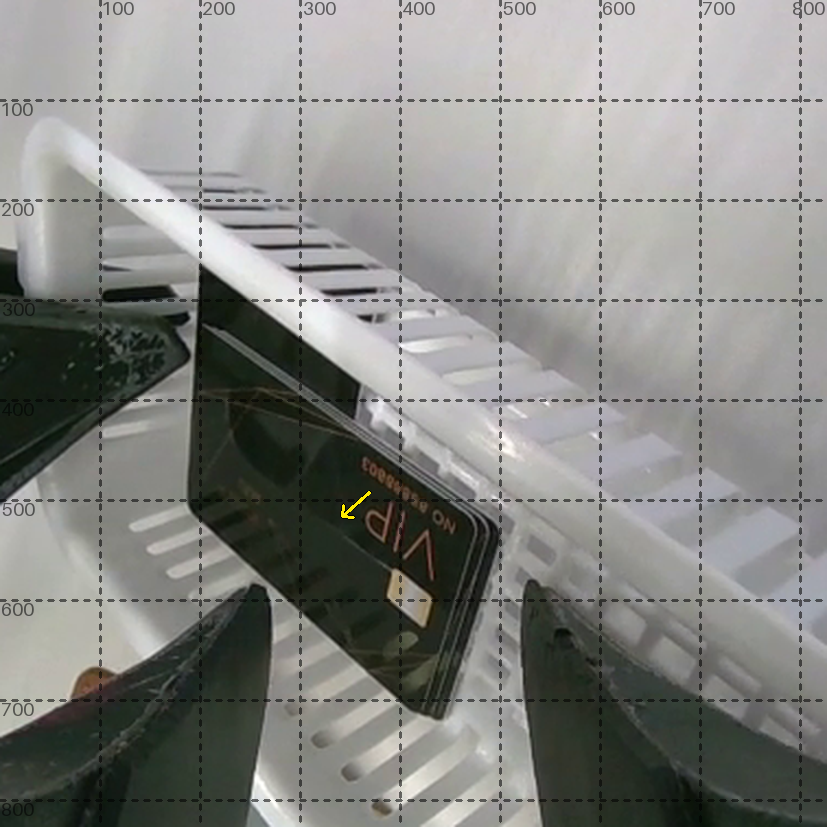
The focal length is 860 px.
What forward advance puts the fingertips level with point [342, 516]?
2.9 centimeters
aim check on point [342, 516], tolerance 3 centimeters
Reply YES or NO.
YES
